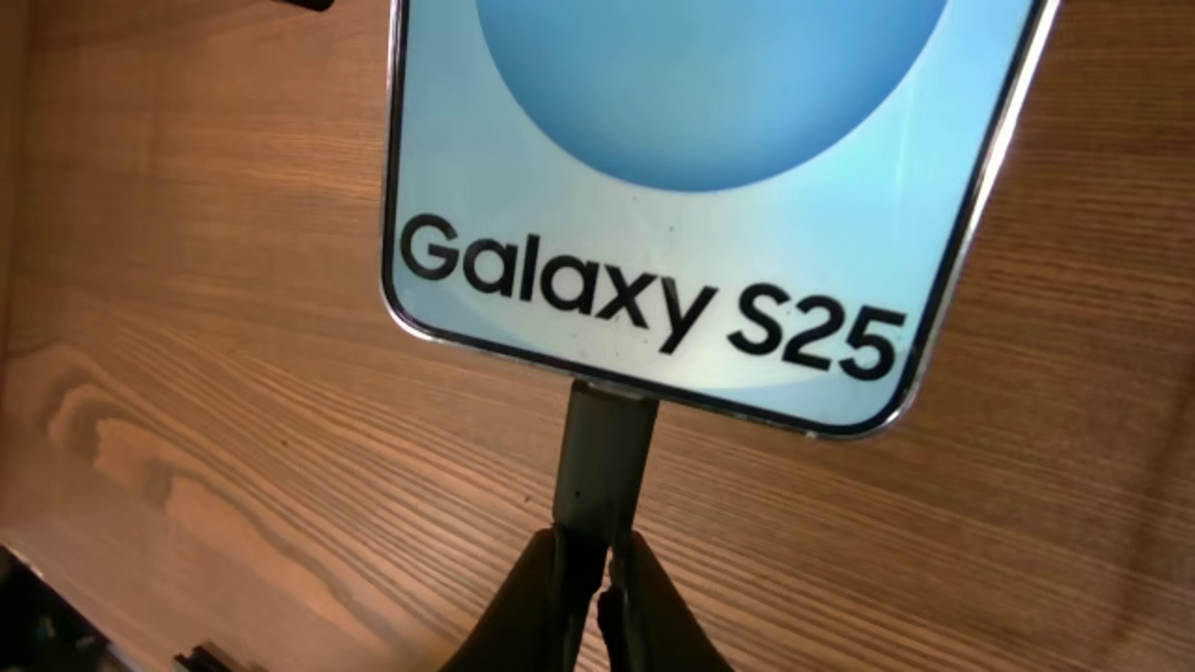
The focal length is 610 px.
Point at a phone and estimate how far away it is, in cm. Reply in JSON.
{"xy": [691, 170], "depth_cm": 6.8}
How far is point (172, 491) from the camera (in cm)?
47.6
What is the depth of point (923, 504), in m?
0.226
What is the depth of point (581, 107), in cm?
6.9
